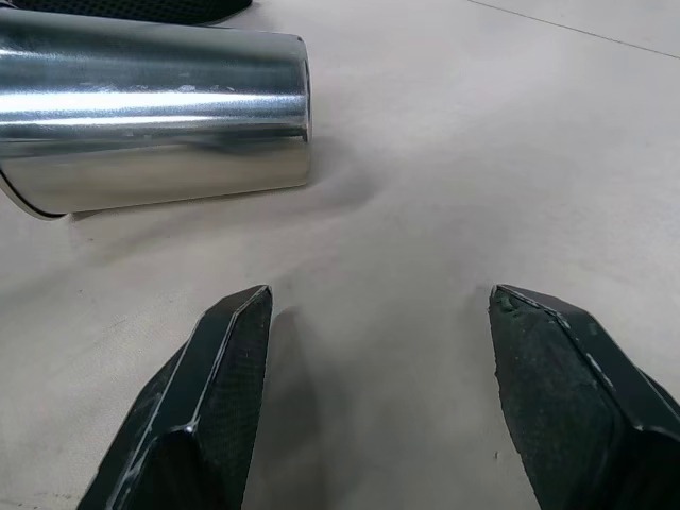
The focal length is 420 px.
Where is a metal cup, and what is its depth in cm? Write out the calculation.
Location: (123, 112)
Edge pixels: (155, 24), (155, 202)
Span in the image = 202 - 24 = 178 px
Physical span ~ 4.9 cm
Distance from the camera = focal length * physical span / span in the image = 420 * 4.9 / 178 = 11.6 cm
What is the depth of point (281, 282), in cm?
11.5
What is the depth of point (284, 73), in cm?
11.5
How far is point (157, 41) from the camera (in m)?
0.110
